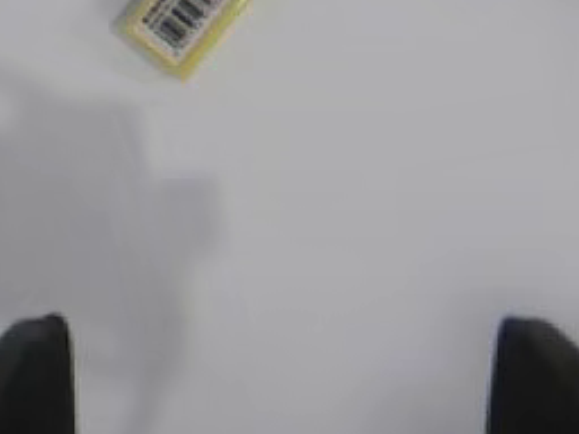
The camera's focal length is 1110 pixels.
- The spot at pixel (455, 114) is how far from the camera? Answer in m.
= 0.276
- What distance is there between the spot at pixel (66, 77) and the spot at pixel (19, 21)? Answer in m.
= 0.019
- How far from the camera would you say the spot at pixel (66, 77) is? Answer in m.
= 0.277
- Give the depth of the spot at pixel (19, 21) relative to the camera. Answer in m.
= 0.275
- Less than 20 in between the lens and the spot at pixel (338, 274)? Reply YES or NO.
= YES.
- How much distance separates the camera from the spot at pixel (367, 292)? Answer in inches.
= 11.1
